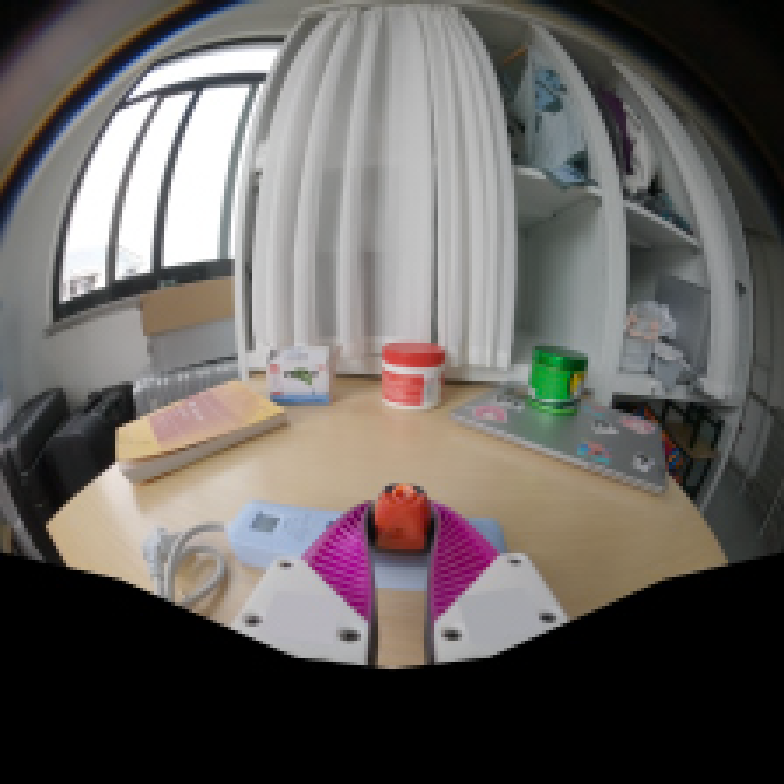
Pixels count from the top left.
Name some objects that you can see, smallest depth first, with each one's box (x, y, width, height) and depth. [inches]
- white power cable: [144, 525, 84, 81], 5.6 in
- light blue power strip: [228, 500, 280, 92], 6.9 in
- gray laptop: [452, 385, 213, 109], 12.1 in
- yellow book: [116, 382, 171, 101], 14.6 in
- green container: [528, 346, 60, 70], 15.4 in
- red and white jar: [382, 343, 62, 67], 17.1 in
- white small box: [266, 346, 70, 60], 18.1 in
- white small box: [620, 336, 34, 38], 20.8 in
- white radiator: [133, 360, 105, 56], 25.5 in
- cardboard box: [140, 276, 94, 60], 27.6 in

